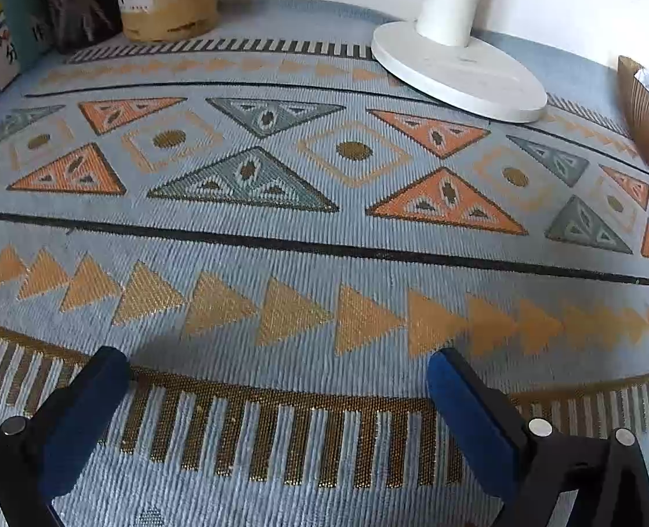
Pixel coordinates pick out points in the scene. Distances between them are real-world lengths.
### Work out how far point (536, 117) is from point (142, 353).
Close to 28.6 cm.

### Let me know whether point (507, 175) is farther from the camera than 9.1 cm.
yes

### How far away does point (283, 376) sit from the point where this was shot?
Depth: 11.2 cm.

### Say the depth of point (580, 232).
About 16.8 cm from the camera.

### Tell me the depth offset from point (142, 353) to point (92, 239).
It's 2.3 cm farther away.

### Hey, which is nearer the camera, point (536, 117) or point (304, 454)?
Point (304, 454) is closer to the camera.

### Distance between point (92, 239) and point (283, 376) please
About 10.1 cm.

